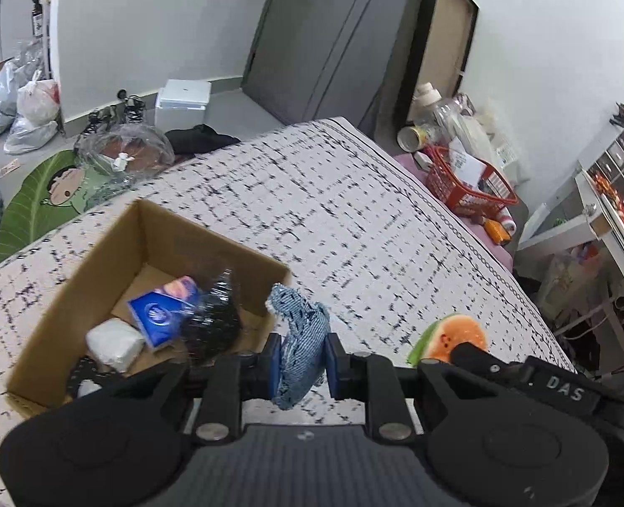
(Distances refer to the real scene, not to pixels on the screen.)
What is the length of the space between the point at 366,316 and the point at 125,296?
0.883ft

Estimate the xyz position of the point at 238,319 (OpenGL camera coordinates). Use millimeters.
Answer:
(-64, -58, -266)

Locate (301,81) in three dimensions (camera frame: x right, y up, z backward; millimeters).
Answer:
(-43, 755, -1217)

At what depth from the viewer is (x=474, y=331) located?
7.38 inches

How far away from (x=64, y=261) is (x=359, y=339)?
346 millimetres

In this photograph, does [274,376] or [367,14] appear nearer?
[274,376]

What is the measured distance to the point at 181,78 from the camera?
115.3 centimetres

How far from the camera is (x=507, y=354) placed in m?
0.392

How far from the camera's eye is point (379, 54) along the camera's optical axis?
943 mm

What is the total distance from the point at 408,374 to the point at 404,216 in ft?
1.353

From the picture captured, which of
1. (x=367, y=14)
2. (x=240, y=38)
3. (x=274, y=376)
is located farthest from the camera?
(x=240, y=38)

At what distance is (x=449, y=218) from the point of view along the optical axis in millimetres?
519

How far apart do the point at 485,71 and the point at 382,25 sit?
15.59 inches

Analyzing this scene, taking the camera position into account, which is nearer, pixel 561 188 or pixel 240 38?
pixel 561 188

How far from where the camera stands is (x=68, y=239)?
0.273 metres

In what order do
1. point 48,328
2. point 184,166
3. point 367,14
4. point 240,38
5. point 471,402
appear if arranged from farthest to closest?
point 240,38 → point 367,14 → point 184,166 → point 48,328 → point 471,402

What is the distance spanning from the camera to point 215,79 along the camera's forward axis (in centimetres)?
129.7

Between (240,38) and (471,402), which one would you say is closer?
(471,402)

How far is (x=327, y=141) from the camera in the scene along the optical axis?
524 millimetres

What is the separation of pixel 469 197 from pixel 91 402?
61.2cm

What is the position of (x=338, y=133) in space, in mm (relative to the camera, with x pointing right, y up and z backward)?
(50, 226, -553)

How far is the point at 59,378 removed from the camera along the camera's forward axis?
18.1cm

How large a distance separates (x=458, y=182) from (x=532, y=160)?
0.514 meters
